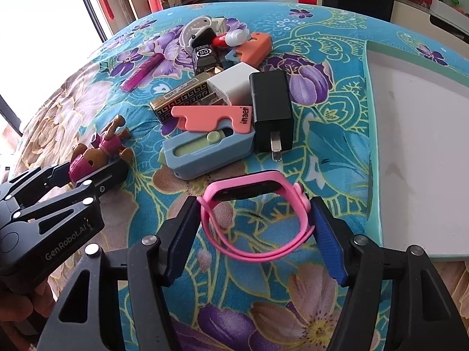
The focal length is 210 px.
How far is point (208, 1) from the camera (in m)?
1.317
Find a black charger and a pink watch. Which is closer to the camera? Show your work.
Black charger: pixel (269, 87), depth ≈ 14.3 cm
Pink watch: pixel (265, 182), depth ≈ 10.9 cm
Compare the depths: 10.9 < 14.3
Answer: pink watch
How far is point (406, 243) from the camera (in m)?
0.100
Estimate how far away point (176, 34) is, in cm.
30.7
